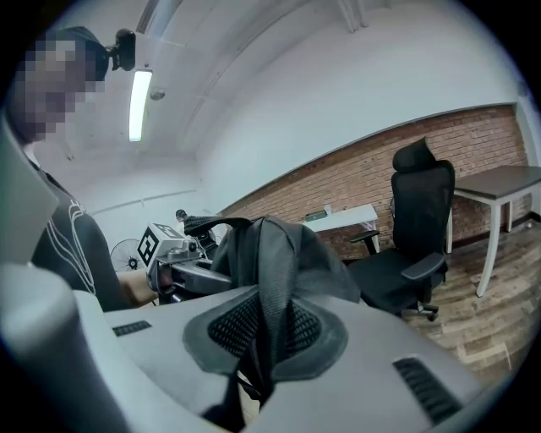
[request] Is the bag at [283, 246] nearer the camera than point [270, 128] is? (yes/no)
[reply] Yes.
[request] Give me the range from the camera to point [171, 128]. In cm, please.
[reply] 169.4 cm.
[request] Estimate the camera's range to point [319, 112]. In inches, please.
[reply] 42.1 in.
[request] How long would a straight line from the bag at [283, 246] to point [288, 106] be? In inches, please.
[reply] 69.6 in.
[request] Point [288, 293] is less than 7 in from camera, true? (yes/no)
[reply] Yes.
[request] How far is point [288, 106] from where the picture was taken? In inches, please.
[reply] 48.4 in.
